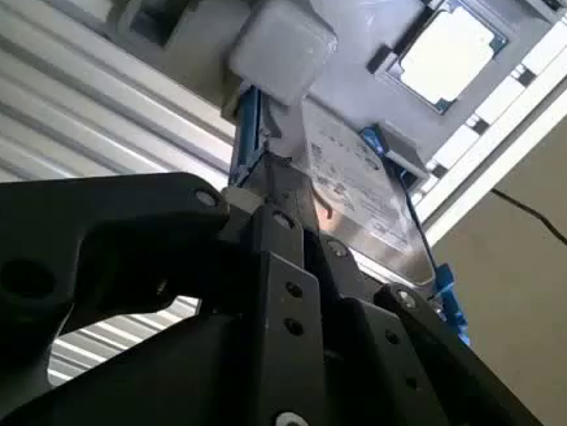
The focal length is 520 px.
From the look of it, the disk located at [358, 190] is 9.9 in from the camera.
The depth of the spot at pixel [475, 16] is 11.6 in.
The distance separating the spot at pixel [87, 233] and the disk located at [358, 190] is roughly 7.2 in.
Out of the spot at pixel [343, 55] and the spot at pixel [350, 213], the one further from the camera is the spot at pixel [343, 55].
The real-world distance between the spot at pixel [260, 64] and the spot at pixel [96, 301] is approximately 5.1 in.
The distance between the lens and the spot at pixel [260, 64] is 7.9 in.
